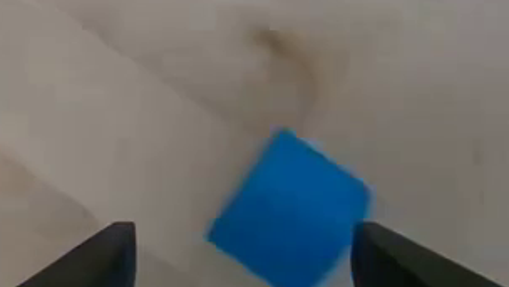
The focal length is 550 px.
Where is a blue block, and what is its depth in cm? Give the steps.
Pixel: (295, 210)
Endpoints: (255, 271), (330, 162)
Size in the image = √((330 − 255)² + (271 − 162)²) = 132 px
Actual size ≈ 3.5 cm
Depth = focal length × actual size / size in the image = 550 × 3.5 / 132 = 14.6 cm
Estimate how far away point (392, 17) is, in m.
0.14
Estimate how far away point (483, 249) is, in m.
0.15
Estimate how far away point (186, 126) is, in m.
0.16
